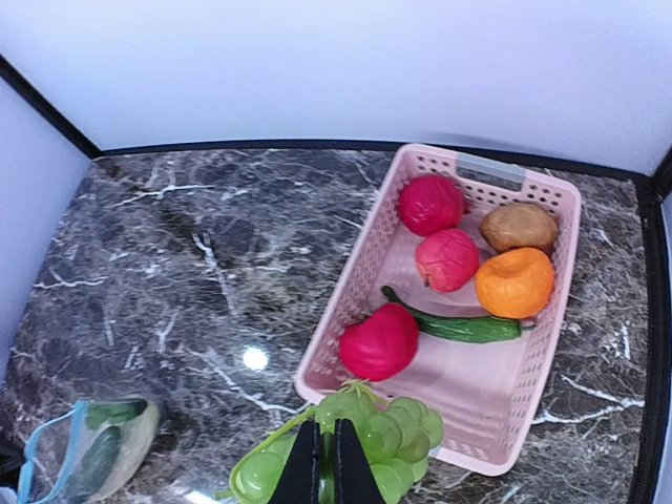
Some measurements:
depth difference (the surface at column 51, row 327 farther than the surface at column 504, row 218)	212 millimeters
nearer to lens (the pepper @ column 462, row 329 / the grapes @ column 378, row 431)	the grapes
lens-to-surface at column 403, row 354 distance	316 millimeters
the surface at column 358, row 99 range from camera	468 millimeters
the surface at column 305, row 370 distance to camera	318 millimeters
